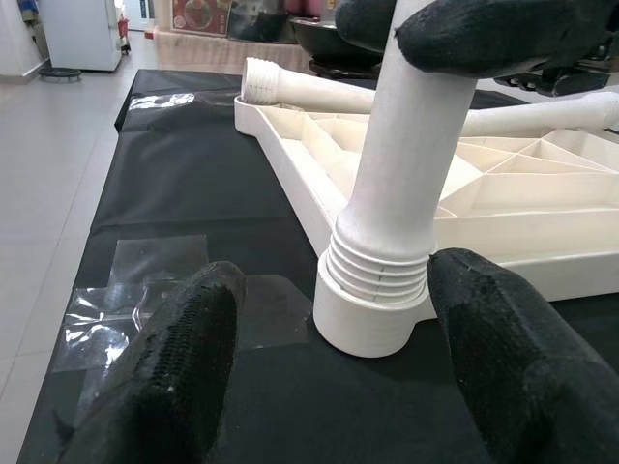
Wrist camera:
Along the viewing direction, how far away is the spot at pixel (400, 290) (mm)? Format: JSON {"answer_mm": 172}
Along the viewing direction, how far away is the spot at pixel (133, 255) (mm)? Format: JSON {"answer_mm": 240}
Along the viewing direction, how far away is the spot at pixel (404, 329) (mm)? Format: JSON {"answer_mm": 187}
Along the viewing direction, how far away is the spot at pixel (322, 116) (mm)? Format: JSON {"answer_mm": 393}
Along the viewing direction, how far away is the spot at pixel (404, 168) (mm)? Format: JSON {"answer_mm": 146}
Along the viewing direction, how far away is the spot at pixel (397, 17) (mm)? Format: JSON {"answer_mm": 128}
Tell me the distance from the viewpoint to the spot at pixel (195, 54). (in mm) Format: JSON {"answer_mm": 1122}
